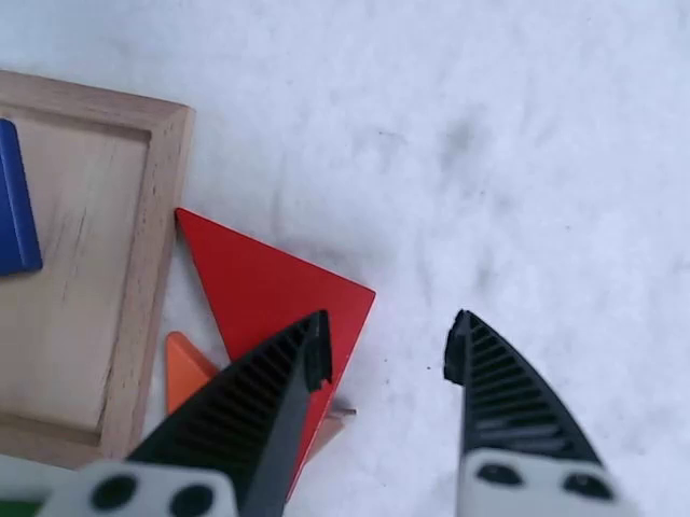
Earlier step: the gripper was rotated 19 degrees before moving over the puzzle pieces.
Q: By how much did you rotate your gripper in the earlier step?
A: 19 degrees
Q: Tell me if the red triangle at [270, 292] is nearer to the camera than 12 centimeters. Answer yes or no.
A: no
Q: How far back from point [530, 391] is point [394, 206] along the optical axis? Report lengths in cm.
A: Around 6.4 centimeters deeper.
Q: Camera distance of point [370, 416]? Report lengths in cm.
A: Point [370, 416] sits about 16.3 centimeters away.
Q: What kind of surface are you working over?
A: A whitish, slightly smudged surface
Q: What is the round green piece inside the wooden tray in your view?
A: It's blue and straight-edged, not round and green
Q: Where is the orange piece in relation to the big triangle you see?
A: The orange piece is next to the red triangle, partly hidden behind your gripper finger.
